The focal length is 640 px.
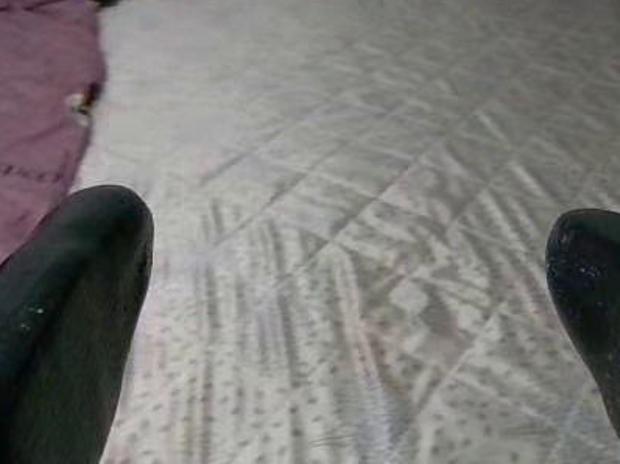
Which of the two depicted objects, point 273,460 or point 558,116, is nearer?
point 273,460

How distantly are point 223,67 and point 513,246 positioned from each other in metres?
0.58

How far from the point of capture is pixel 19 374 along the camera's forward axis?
0.06 m

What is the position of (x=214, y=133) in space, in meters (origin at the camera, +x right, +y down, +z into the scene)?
(-0.133, -0.137, 0.878)

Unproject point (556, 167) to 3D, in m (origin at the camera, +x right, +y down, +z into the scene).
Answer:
(0.311, -0.081, 0.796)

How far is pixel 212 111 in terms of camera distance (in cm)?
92.6

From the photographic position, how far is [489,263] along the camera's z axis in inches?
26.01

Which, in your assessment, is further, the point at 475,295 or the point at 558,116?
the point at 558,116

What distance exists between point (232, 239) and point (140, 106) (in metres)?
0.35

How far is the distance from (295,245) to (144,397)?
22.8 centimetres

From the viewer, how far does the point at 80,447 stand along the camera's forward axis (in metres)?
0.08

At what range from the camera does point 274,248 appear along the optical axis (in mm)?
685

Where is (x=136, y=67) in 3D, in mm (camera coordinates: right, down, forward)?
(-290, -274, 1046)

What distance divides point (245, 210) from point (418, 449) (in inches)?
13.55

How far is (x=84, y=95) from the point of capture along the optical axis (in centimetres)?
92.1

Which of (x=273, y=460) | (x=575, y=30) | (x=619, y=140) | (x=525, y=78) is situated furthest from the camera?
(x=575, y=30)

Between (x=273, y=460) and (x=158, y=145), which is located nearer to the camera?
(x=273, y=460)

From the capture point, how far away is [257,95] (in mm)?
958

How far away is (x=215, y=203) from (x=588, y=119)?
54.1 cm

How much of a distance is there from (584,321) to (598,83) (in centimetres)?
101.0

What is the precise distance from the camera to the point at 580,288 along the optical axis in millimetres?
93

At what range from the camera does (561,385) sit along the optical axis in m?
0.54

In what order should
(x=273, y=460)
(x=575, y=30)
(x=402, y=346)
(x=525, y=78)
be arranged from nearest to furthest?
1. (x=273, y=460)
2. (x=402, y=346)
3. (x=525, y=78)
4. (x=575, y=30)
